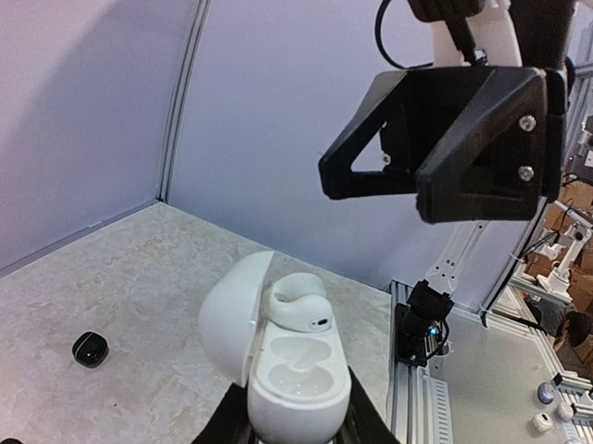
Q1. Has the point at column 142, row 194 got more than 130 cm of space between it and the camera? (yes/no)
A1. no

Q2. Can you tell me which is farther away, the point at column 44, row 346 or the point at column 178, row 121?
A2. the point at column 178, row 121

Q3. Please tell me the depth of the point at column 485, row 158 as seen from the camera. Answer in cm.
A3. about 11.7 cm

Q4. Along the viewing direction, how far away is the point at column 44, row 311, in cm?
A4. about 39.4 cm

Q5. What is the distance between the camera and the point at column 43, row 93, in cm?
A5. about 41.7 cm

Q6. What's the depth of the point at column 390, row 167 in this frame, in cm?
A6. about 16.3 cm

